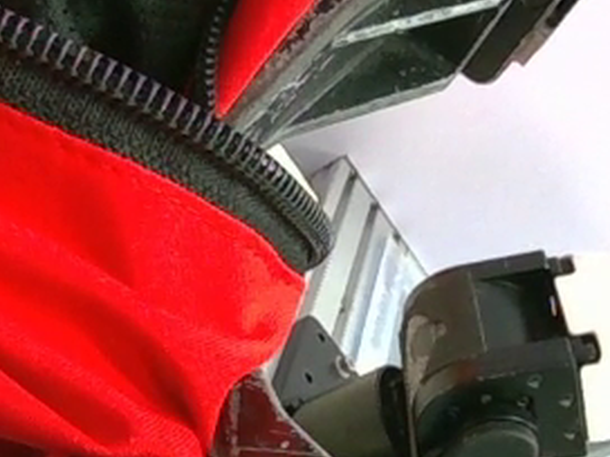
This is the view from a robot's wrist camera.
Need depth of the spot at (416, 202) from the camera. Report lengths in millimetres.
The camera is separated from the spot at (416, 202) by 764 mm.
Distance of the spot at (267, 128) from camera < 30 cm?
Yes
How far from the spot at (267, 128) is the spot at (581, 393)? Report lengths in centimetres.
Measured in 3D, the distance from the spot at (581, 393) to the spot at (267, 128) is 25.8 cm.
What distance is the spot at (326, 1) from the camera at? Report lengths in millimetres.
The z-distance from the camera to the spot at (326, 1) is 164 mm.
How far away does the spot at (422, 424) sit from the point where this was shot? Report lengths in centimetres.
The distance between the lens and the spot at (422, 424) is 40.7 cm.
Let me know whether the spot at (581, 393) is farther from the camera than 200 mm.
Yes
